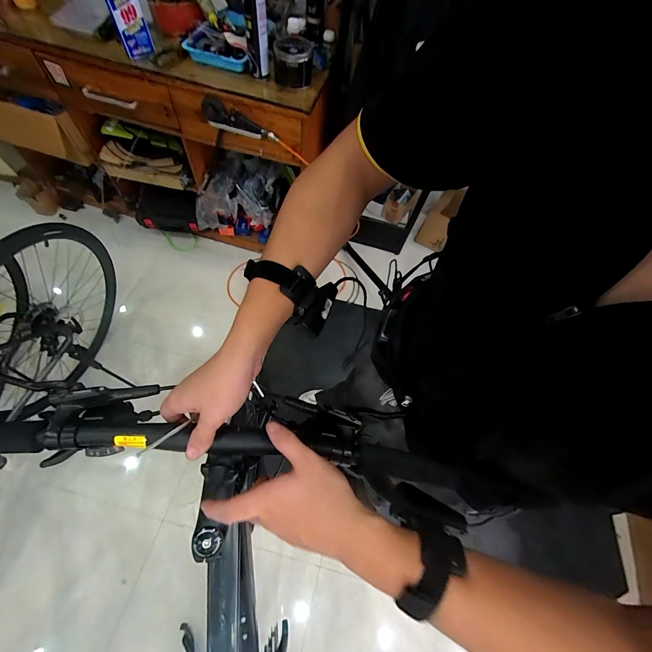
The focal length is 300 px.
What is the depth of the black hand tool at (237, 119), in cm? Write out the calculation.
Opposite edges: (205, 96), (276, 141)
True size across the view ≈ 28.6 cm
Size in pixels = √((276 − 205)² + (141 − 96)²) = 84 px
Depth = focal length × true size ÷ size in pixels = 300 × 28.6 ÷ 84 = 102.1 cm
